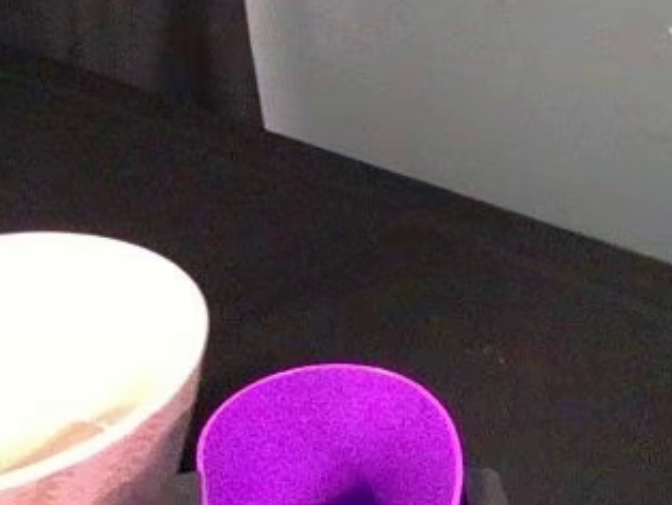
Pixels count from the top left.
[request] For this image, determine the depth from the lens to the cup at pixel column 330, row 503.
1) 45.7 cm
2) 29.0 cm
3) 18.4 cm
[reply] 3
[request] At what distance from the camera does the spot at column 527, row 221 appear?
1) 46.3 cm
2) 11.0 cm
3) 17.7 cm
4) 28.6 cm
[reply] 1
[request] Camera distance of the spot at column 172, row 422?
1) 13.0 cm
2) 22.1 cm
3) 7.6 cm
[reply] 2
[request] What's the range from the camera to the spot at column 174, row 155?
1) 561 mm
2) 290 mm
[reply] 1
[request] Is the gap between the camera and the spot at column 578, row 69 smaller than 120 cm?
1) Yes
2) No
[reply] 1
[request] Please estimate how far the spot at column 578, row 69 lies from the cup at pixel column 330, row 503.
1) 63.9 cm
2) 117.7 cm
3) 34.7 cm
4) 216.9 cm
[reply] 1
